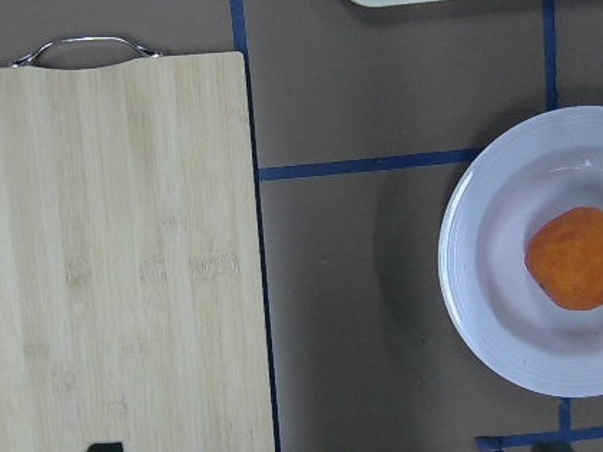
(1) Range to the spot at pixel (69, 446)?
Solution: Approximately 52.3 cm.
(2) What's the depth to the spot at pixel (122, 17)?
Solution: Approximately 49.9 cm.
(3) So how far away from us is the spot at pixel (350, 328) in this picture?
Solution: Approximately 53.8 cm.
